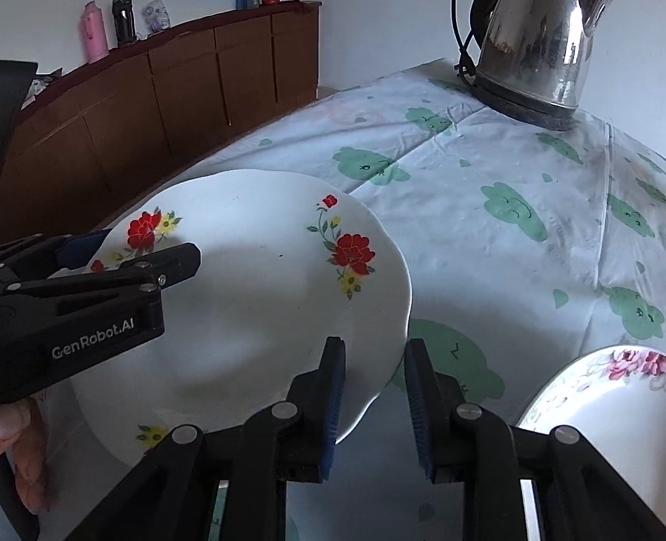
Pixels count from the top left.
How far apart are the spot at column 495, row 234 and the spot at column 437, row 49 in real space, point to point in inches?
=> 70
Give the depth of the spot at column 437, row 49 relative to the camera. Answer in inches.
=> 57
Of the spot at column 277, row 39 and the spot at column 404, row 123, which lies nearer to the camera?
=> spot at column 404, row 123
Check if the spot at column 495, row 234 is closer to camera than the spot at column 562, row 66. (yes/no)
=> yes
